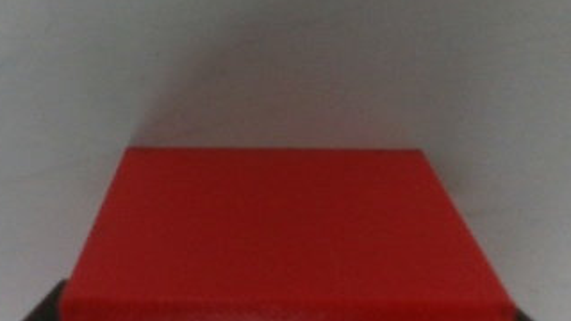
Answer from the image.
[request] Estimate depth: the spot at x=366, y=8.
[reply] ~0.135m
[request] Compute the depth of the spot at x=165, y=312 in camera coordinates.
[reply] ~0.092m
[request] Between the spot at x=247, y=259 and the spot at x=54, y=116, which is further from where the shot was taken?
[reply] The spot at x=54, y=116
[request] How far away from the viewer does the spot at x=107, y=182 sit?
[reply] ~0.143m
[request] In this picture, how far from the camera is the spot at x=334, y=257?
[reply] ~0.104m
